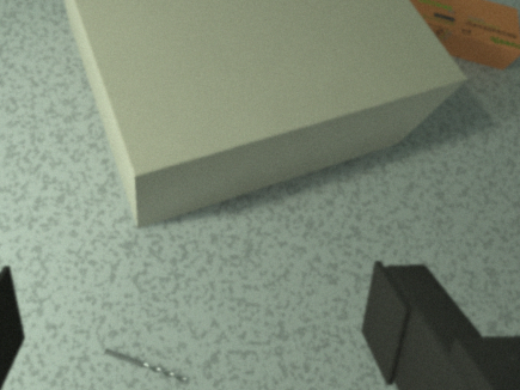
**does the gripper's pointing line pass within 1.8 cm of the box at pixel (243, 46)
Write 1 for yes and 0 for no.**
0

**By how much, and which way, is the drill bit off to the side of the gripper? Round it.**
left: 4 cm

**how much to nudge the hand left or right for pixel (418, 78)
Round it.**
right: 16 cm

